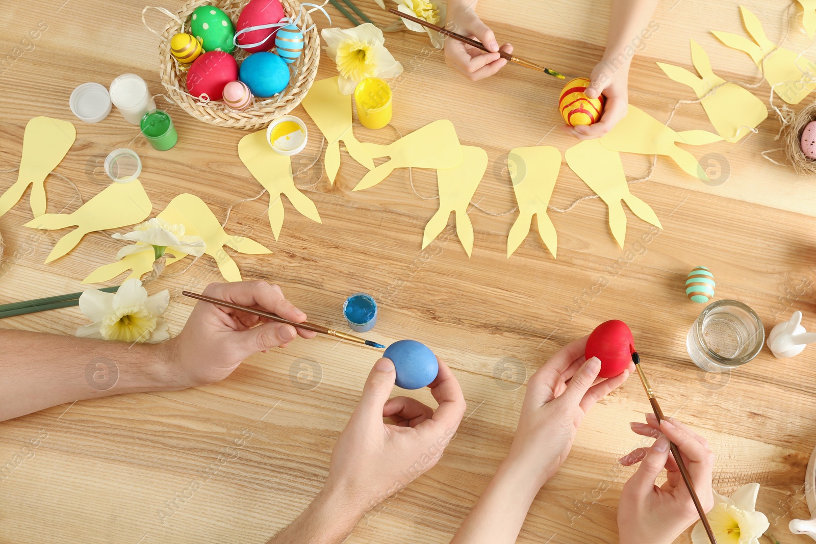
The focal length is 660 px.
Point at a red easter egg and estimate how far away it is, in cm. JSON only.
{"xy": [611, 346], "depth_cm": 60.2}
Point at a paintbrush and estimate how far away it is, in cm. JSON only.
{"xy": [284, 320], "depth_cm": 59.2}
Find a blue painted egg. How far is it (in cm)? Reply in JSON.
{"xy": [413, 364], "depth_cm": 58.4}
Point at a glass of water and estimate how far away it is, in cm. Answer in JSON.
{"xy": [724, 336], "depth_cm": 65.7}
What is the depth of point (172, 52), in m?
0.658
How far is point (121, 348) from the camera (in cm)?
63.8
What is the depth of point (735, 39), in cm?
73.9
